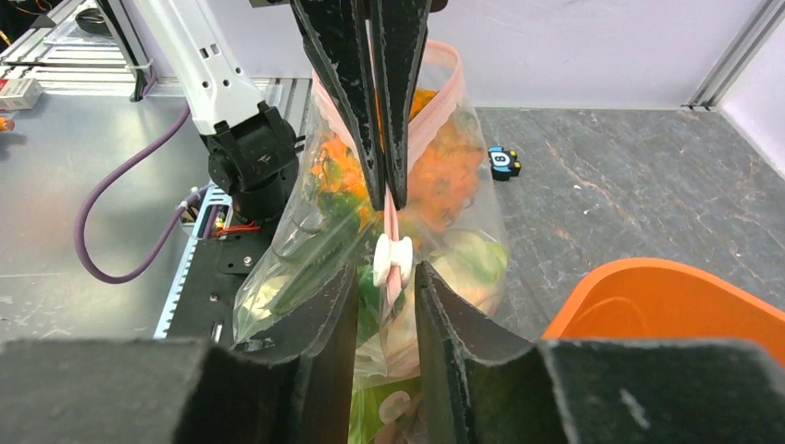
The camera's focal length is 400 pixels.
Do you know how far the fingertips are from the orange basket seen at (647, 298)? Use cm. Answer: About 24.8 centimetres
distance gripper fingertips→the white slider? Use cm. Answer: About 2.8 centimetres
